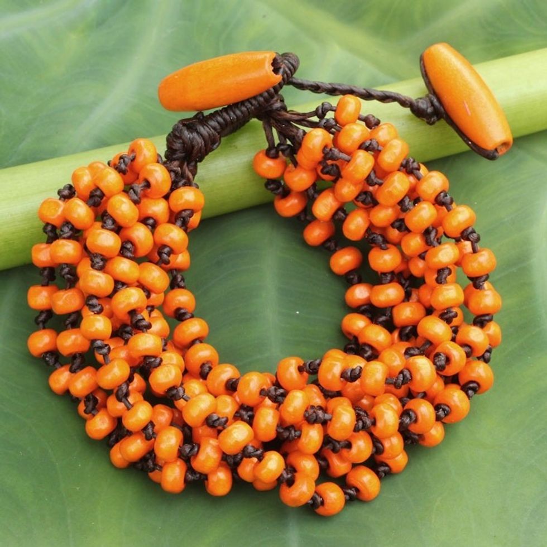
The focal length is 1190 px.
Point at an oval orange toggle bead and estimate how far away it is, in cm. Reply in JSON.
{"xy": [219, 81], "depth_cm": 21.9}
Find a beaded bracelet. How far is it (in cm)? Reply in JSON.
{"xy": [312, 188], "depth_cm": 23.2}
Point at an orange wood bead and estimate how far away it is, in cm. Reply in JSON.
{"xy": [466, 97], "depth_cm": 22.9}
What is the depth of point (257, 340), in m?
0.233
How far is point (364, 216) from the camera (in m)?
0.228
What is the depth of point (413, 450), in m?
0.225
